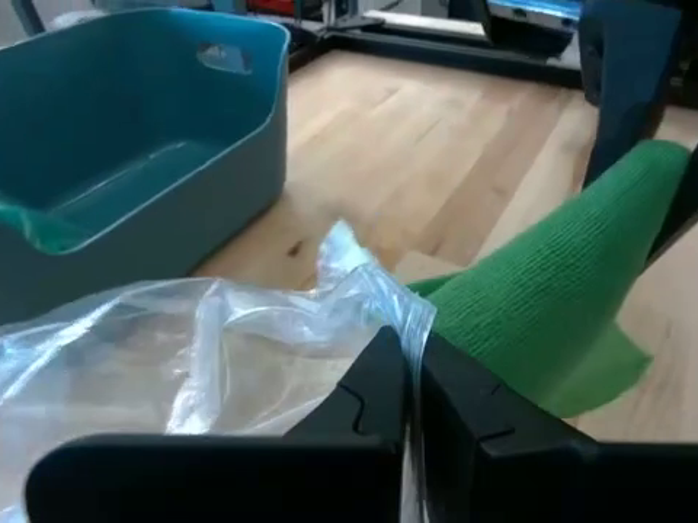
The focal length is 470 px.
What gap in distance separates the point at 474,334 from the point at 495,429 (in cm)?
5.0

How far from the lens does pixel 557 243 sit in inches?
4.91

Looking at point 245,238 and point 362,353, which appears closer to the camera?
point 362,353

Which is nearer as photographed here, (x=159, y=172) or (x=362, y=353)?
(x=362, y=353)

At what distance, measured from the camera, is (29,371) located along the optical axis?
10.36 inches

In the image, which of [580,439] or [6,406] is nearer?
[580,439]

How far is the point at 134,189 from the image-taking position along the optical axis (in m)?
0.40

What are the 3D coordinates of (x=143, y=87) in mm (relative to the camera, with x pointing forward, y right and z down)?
(420, -183, -155)

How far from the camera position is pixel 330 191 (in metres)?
0.39

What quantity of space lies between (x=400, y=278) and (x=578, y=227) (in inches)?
7.44

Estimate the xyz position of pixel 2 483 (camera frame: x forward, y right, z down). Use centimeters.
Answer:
(22.3, -16.5, 10.6)

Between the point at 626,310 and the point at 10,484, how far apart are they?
1.123 feet

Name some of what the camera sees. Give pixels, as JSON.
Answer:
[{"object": "clear plastic bag", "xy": [135, 362]}]

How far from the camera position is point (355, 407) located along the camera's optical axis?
0.217 feet

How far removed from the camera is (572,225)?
0.13m

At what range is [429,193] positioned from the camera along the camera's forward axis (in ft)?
1.26

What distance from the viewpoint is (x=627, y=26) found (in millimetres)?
142

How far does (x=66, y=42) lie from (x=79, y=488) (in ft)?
1.40
